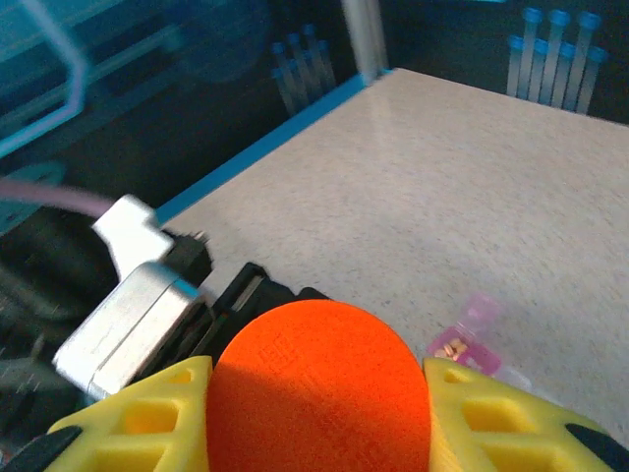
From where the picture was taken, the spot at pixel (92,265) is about 8 inches away.
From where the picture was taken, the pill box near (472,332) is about 15 inches away.
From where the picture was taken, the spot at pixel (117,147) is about 25 inches away.
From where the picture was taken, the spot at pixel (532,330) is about 15 inches away.
